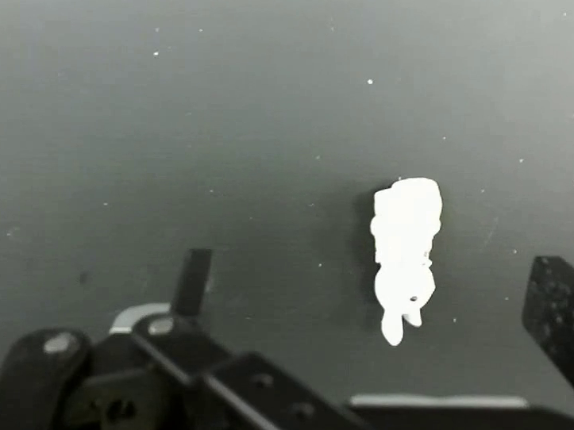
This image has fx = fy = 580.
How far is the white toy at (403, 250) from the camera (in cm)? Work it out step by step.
Real span ≈ 9.9 cm
Endpoints: (396, 345), (409, 178)
Span in the image = √((409 − 396)² + (345 − 178)²) = 168 px
Distance from the camera = focal length × real span / span in the image = 580 × 9.9 / 168 = 34.2 cm
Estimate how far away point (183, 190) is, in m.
0.349
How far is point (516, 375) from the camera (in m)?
0.383
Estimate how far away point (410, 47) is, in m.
0.321
